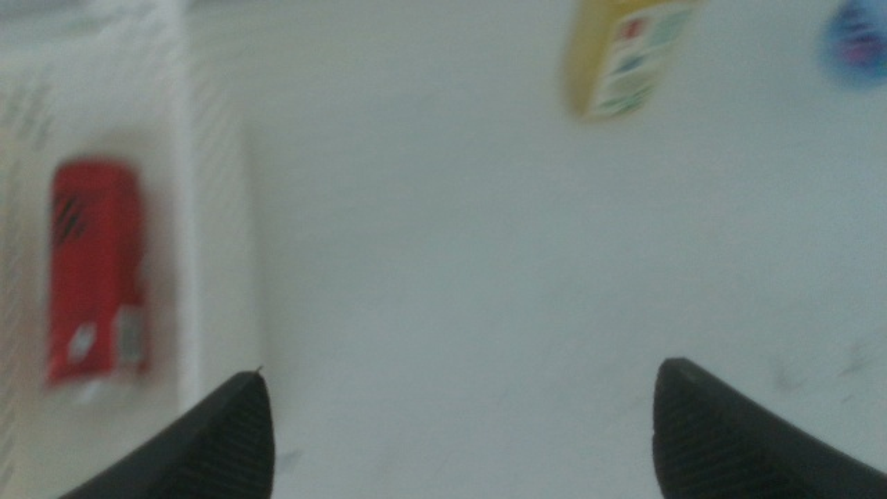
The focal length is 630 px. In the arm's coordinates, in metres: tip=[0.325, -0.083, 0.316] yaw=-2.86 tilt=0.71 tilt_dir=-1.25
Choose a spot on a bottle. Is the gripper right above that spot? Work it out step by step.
Bottle: at (629, 29)
Spot straight below the gripper: (480, 447)
Offset right in the image ≈ 0.099 m
Offset up in the image ≈ 0.218 m
Image right, in the arm's axes = (cos(yaw), sin(yaw)) = (cos(-2.86), sin(-2.86)) = (-0.961, -0.278)
Image up, in the arm's axes = (-sin(yaw), cos(yaw)) = (0.278, -0.961)
Move = offset right × image right + offset up × image up = 0.099 × (-0.961, -0.278) + 0.218 × (0.278, -0.961) = (-0.035, -0.237) m
New position = tip + move = (0.325, -0.083) + (-0.035, -0.237) = (0.290, -0.320) m
Distance to move = √((-0.035)² + (-0.237)²) = 0.240 m
Lined up (within 0.02 m)? 0.240 ≥ 0.02, so no
